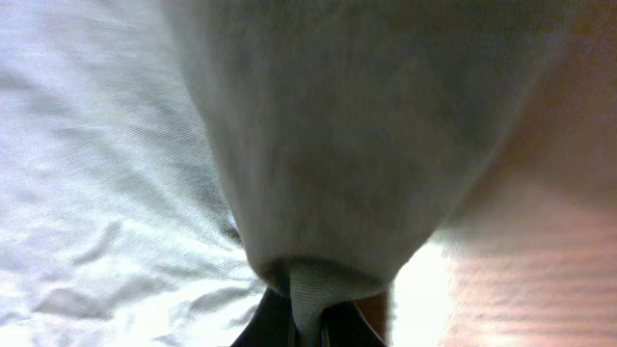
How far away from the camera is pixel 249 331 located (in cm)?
6.0

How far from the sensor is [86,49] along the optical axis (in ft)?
0.32

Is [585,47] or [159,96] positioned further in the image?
[159,96]

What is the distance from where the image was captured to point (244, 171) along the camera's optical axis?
0.10 m

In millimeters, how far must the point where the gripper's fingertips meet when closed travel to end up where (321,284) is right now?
18

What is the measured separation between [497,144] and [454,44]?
0.089 ft

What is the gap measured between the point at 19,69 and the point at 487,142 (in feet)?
0.49

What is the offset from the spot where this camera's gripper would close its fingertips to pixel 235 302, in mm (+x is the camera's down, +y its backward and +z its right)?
(17, -29, -28)

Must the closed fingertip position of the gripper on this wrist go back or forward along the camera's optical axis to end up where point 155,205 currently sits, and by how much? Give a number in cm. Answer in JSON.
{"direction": "forward", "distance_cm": 2.0}

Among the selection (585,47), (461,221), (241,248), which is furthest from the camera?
(241,248)

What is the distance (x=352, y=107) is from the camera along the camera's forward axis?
0.264ft

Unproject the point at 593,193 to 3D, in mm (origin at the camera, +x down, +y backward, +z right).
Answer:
(5, -76, 71)

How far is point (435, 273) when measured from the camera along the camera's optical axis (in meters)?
0.10

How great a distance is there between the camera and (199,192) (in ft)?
0.36

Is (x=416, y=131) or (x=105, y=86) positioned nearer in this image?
(x=416, y=131)

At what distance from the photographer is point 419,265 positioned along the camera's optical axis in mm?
99

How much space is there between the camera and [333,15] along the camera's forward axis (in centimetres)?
7.3

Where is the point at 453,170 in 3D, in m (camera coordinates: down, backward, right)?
(-0.001, -0.082, 0.039)

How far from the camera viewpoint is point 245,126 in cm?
9.3

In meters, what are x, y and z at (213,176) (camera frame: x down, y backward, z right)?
(0.002, -0.106, -0.031)

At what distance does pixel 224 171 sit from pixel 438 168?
65 millimetres

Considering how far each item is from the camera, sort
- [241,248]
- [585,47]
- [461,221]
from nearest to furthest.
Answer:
1. [585,47]
2. [461,221]
3. [241,248]

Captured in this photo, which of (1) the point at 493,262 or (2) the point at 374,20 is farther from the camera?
(1) the point at 493,262

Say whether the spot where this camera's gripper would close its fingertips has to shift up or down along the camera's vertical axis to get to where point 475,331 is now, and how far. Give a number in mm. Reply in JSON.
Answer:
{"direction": "down", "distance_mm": 19}

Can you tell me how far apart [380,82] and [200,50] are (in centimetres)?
5.1

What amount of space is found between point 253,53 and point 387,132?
0.04 m

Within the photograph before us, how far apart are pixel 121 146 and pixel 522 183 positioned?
125mm
